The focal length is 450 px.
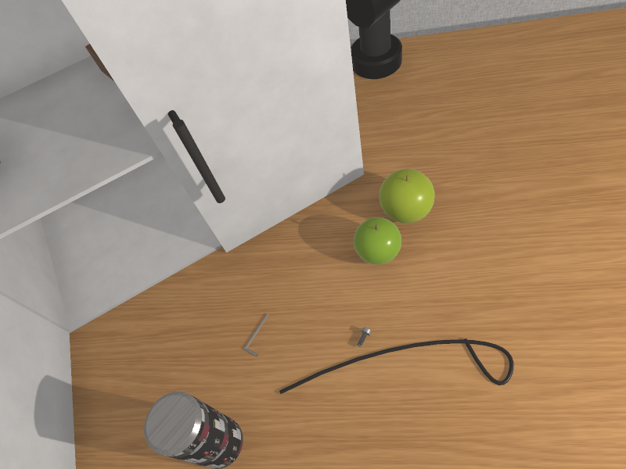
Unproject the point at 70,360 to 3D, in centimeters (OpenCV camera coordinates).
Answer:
(-31.5, 16.4, 58.8)

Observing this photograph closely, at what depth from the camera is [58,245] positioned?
0.694 m

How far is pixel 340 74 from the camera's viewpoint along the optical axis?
512mm

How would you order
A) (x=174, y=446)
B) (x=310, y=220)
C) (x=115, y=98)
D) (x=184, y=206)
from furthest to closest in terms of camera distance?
(x=184, y=206)
(x=310, y=220)
(x=115, y=98)
(x=174, y=446)

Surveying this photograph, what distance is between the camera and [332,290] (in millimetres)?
586

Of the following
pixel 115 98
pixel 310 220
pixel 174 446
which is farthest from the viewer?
pixel 310 220

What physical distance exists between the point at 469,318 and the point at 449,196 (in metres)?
0.180

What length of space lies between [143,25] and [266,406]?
40.8 cm

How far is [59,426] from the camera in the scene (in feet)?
1.700

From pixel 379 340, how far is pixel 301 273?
13.7cm

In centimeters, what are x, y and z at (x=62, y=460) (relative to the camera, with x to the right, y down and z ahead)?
(-27.6, 25.0, 50.1)

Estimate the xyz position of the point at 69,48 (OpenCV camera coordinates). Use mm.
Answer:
(-312, -238, 581)

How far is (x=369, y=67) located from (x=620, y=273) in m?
0.479

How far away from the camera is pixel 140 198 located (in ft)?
2.354

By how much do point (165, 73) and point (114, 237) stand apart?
356 mm

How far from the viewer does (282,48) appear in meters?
0.449

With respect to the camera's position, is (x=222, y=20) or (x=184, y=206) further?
(x=184, y=206)

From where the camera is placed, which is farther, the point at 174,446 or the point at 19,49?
the point at 19,49

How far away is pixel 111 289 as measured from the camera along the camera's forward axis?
636 mm

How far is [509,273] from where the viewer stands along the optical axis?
0.559 metres

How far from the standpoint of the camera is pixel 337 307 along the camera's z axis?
22.52 inches

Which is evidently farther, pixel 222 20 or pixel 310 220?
pixel 310 220

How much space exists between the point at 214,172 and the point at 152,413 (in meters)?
0.261
